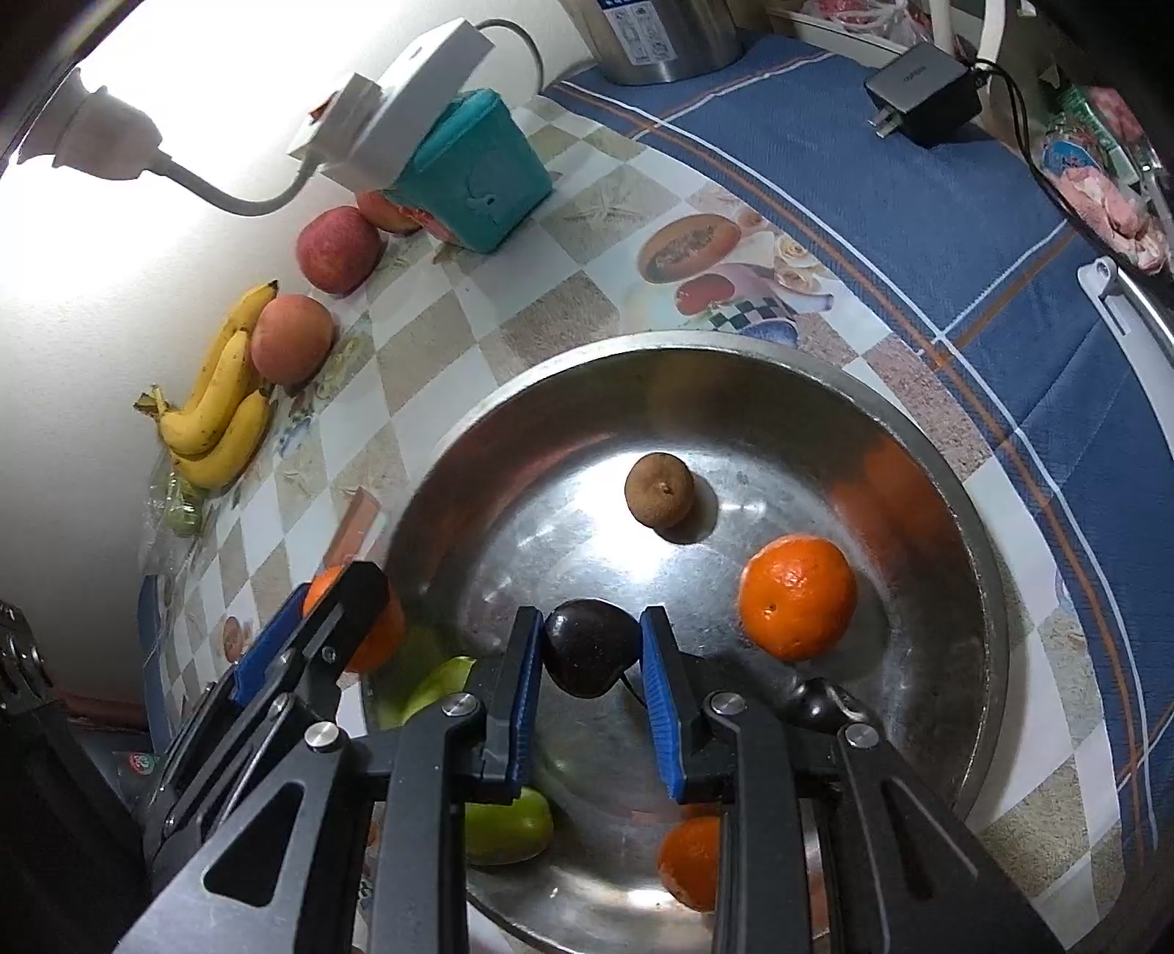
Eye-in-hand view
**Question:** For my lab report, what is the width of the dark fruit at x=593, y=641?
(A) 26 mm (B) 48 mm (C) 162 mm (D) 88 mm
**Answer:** (A)

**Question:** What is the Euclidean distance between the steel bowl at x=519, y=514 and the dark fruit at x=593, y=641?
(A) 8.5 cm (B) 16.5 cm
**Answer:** (A)

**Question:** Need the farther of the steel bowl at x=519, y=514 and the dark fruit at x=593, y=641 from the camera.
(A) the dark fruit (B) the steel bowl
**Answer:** (B)

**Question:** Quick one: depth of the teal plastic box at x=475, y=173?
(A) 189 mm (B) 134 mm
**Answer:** (A)

